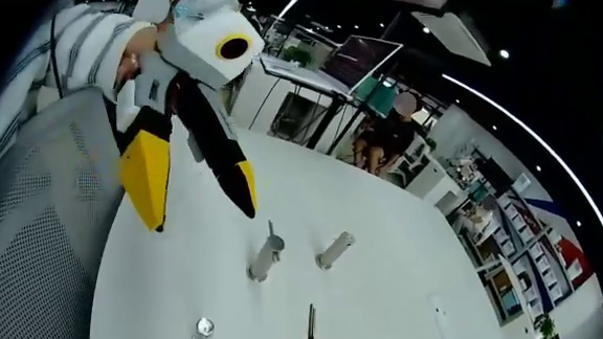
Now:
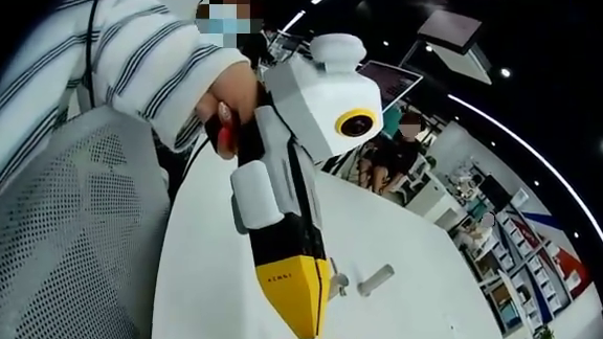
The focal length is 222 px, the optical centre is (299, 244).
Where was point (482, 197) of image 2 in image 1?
[483, 180]
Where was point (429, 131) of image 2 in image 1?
[430, 114]
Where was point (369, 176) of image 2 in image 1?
[364, 157]
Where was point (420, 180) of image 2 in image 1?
[419, 162]
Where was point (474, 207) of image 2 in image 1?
[475, 191]
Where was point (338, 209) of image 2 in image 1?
[308, 180]
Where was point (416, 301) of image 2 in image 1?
[392, 279]
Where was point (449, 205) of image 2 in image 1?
[449, 188]
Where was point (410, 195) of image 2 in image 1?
[410, 177]
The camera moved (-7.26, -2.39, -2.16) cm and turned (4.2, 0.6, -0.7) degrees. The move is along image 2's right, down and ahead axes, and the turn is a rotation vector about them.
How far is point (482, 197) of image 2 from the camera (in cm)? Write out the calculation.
Match in image 1: (483, 180)
Lens distortion: too large to triangulate
Estimated depth ≈ 292.4 cm
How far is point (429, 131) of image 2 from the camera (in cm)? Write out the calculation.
Match in image 1: (430, 114)
Lens distortion: too large to triangulate
Estimated depth ≈ 474.4 cm
